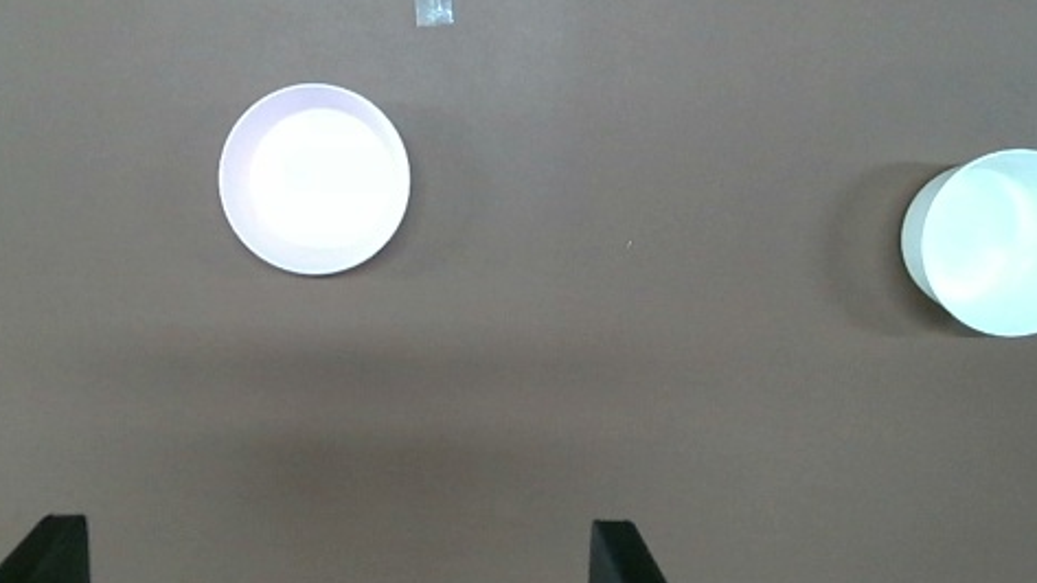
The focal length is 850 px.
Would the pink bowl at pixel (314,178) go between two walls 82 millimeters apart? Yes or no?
no
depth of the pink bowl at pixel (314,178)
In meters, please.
It's roughly 0.566 meters from the lens.
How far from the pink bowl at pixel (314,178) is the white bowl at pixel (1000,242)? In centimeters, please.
approx 46.5 centimeters
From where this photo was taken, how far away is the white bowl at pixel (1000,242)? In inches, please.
Approximately 22.4 inches.
